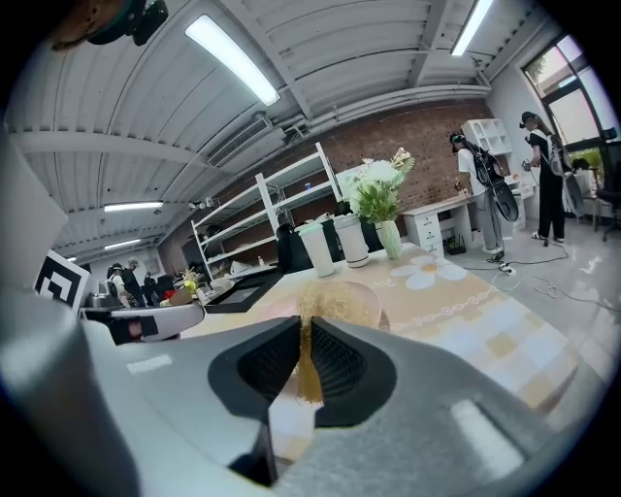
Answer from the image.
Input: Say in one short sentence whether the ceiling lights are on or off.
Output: The ceiling lights are on.
Input: Could you figure out which of the point at (352, 347) and the point at (379, 256) is farther away?
Output: point at (379, 256)
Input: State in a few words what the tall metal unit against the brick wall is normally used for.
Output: Storing things on shelves
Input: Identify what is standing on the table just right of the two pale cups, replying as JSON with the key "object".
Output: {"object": "vase of flowers"}
Input: Compare the depth of the point near (330, 306) and the point near (374, 299); which is closer to the camera?
Output: point near (330, 306)
